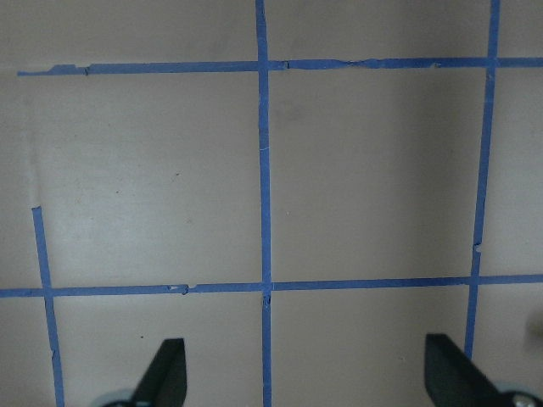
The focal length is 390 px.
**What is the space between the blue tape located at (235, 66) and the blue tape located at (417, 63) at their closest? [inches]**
0.5

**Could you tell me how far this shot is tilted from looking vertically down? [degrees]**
11

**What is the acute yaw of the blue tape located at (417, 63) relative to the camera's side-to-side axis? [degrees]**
1

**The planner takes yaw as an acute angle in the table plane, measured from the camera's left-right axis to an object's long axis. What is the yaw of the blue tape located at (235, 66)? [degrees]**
1

